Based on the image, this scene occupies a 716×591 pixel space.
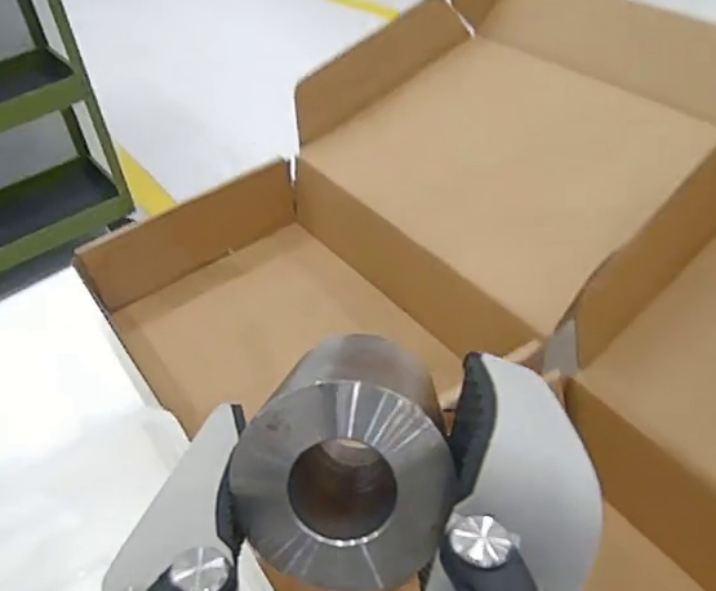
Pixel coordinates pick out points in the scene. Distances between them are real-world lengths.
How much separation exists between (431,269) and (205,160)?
1642 millimetres

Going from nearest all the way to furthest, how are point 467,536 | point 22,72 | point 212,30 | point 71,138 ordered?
1. point 467,536
2. point 22,72
3. point 71,138
4. point 212,30

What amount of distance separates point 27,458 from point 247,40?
251.3 cm

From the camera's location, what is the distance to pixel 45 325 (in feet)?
1.80

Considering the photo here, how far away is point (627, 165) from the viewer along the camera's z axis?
0.45 meters

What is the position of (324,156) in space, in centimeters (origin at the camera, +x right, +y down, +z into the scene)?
(-3.3, -11.9, 55.8)

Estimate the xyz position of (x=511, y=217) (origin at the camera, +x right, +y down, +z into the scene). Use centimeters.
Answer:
(10.4, -5.4, 45.1)

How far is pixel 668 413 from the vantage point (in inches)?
12.26

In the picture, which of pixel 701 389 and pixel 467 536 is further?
pixel 701 389

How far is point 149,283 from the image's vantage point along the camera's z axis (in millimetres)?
551

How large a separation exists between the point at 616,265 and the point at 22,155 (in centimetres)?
178.8

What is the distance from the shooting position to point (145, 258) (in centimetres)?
53.9

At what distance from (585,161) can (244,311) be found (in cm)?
28.4

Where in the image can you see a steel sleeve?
(341, 492)

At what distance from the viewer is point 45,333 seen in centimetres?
54.1

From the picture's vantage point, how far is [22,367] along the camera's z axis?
20.14 inches

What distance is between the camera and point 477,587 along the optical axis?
7.6cm

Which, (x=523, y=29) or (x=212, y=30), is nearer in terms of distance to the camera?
(x=523, y=29)
